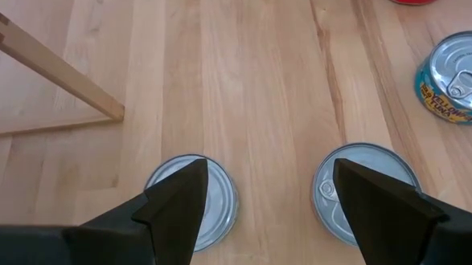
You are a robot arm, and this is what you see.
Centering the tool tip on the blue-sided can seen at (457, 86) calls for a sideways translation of 18.1 centimetres to the right.
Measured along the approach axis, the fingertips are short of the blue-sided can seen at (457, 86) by 13.7 centimetres.
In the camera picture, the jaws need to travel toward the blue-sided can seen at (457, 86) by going up.
